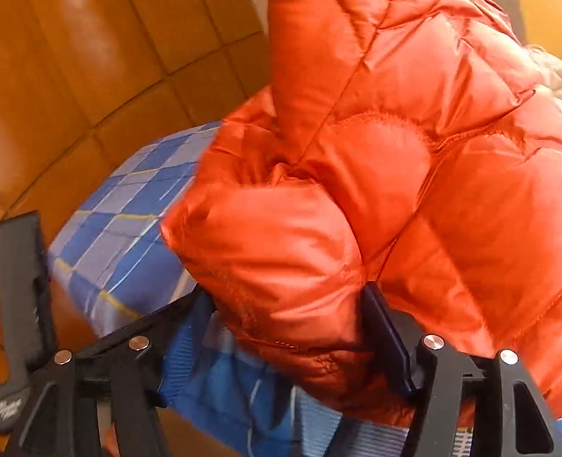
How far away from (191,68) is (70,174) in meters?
0.664

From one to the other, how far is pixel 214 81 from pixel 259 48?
409mm

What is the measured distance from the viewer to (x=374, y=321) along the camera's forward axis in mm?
90

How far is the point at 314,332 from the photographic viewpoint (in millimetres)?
90

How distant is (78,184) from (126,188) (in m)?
0.380

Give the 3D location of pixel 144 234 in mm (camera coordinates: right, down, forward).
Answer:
(-179, 9, 337)

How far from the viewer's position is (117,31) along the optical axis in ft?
2.181

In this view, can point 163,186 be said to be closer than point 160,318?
No

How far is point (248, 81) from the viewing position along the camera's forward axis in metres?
1.310

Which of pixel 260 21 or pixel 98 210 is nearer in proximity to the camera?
pixel 98 210

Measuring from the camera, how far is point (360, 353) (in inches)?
3.76

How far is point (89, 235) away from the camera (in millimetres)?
439

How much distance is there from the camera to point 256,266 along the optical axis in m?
0.088

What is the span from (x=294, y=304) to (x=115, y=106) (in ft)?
3.257

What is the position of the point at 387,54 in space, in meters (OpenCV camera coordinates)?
(0.046, -0.076, 0.099)

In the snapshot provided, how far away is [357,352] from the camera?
0.096 m

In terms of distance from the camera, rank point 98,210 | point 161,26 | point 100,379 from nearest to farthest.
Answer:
1. point 100,379
2. point 98,210
3. point 161,26

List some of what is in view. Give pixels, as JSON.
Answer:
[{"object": "jacket", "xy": [399, 152]}]
